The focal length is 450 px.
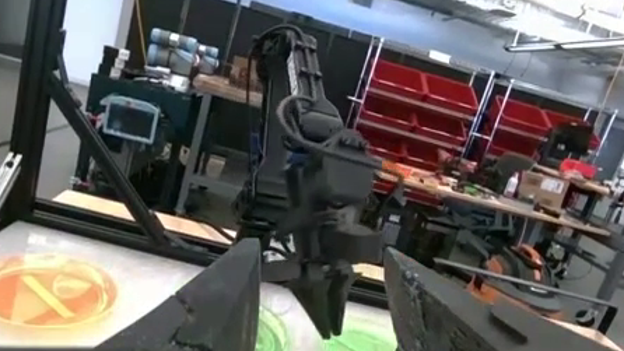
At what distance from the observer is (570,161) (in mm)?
3834

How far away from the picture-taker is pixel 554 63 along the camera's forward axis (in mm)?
5230

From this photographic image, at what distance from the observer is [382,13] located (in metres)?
5.072

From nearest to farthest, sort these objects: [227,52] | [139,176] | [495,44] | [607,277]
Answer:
[139,176] → [607,277] → [227,52] → [495,44]

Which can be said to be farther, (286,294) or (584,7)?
(584,7)

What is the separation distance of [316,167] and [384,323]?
0.318 metres

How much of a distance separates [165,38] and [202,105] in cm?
46.8

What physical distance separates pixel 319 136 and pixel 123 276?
12.59 inches

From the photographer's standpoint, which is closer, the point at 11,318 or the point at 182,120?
the point at 11,318

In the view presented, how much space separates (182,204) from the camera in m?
2.840

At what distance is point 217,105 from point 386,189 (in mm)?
1352

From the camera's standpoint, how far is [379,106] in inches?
155.07

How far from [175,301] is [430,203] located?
11.033 ft

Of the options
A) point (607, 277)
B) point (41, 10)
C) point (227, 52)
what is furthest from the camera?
point (227, 52)

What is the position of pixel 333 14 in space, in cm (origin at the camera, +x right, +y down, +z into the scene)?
(22.5, -177.0, 502.8)

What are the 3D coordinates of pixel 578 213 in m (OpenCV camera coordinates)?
(2.034, 0.291, 3.657)

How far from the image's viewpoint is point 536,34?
4.936 meters

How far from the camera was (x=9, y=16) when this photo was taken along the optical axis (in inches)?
167.81

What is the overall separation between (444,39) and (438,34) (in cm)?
8.8

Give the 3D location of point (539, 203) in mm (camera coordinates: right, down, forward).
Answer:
(1657, 206, 3476)

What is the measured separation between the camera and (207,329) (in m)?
0.063

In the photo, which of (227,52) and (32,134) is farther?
(227,52)

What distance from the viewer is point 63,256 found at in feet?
1.882
